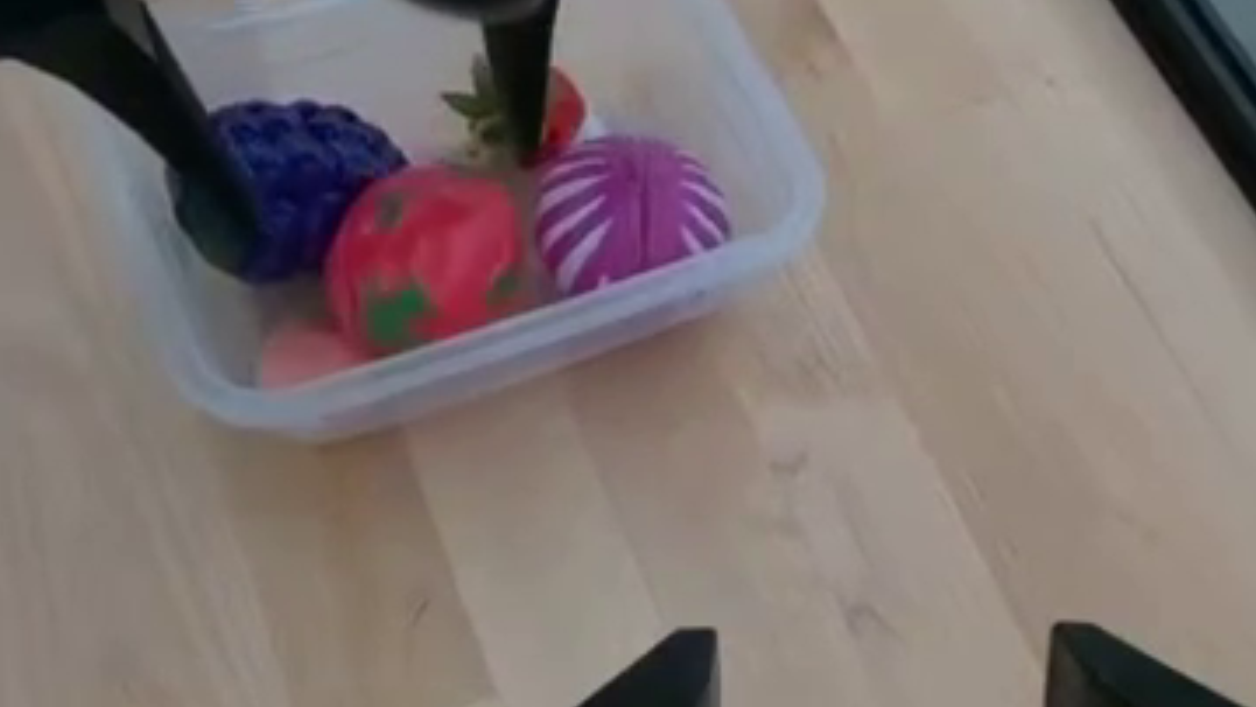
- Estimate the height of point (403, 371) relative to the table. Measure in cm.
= 5.1
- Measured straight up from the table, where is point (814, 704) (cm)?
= 0.0
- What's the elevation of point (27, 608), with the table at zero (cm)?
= 0.0
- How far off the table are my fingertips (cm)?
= 19.3
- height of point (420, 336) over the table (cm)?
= 4.2
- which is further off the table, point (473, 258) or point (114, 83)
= point (114, 83)
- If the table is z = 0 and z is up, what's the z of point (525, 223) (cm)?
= 3.7
